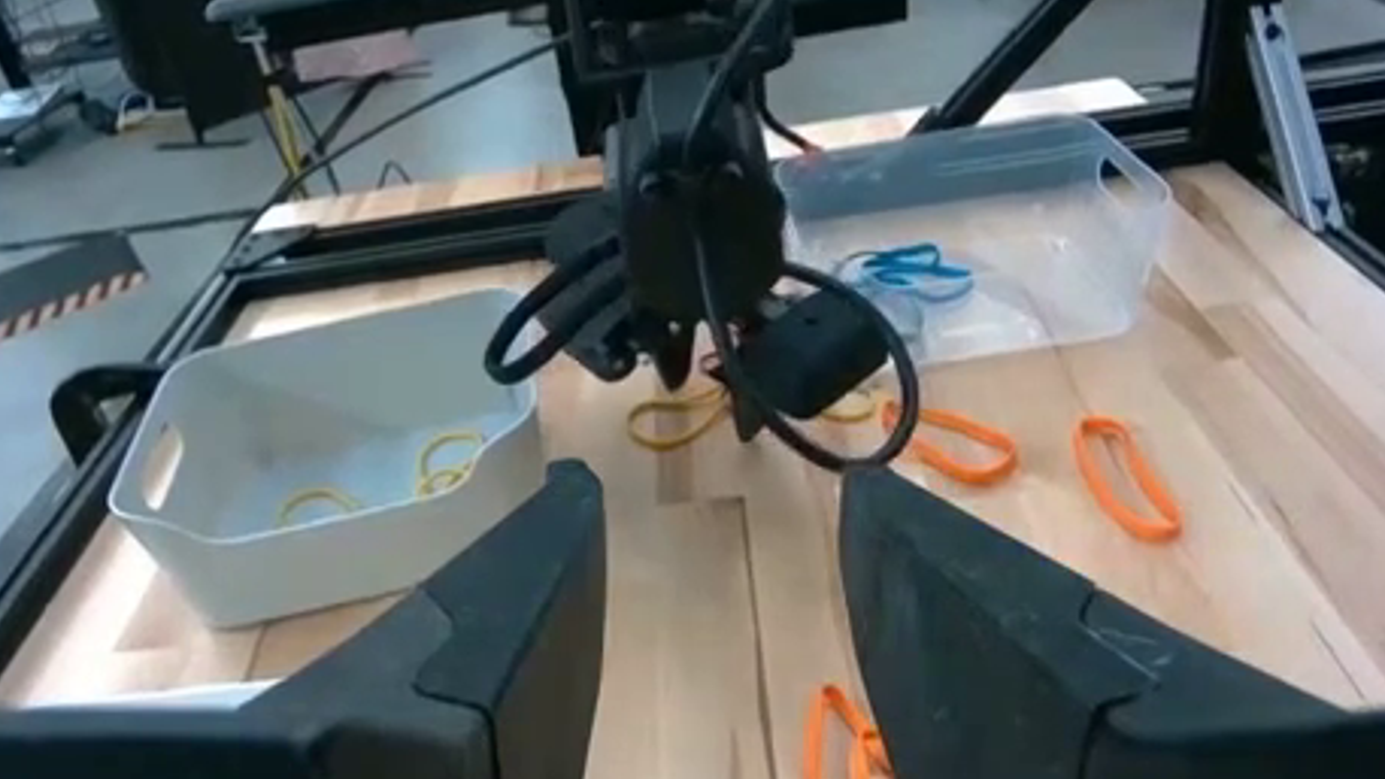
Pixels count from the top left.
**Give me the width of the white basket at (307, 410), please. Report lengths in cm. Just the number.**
19.0

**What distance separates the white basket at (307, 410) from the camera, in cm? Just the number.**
55.3

